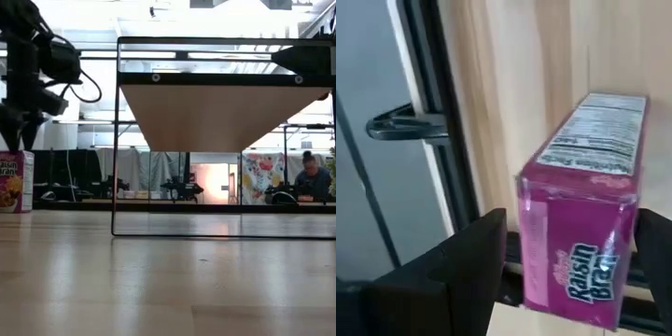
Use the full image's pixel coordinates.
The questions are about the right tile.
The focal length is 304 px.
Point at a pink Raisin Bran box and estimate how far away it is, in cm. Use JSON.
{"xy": [584, 219], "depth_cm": 9.0}
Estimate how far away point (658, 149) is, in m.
0.195
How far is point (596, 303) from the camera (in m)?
0.101
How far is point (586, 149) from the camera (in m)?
0.111
